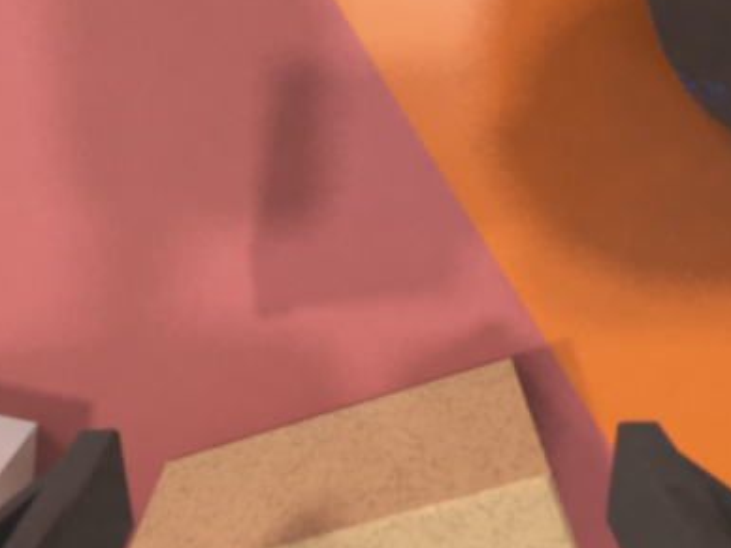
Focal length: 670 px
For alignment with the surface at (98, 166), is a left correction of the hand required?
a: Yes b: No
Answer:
a
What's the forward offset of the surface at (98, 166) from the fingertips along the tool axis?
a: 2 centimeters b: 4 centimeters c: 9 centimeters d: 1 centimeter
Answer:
b
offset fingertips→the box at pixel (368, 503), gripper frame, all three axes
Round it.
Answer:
Right by 0 centimeters, down by 2 centimeters, forward by 2 centimeters.
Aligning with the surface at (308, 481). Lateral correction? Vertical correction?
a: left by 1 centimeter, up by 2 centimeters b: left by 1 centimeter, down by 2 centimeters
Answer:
b
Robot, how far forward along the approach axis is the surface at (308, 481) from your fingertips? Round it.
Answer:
3 centimeters.
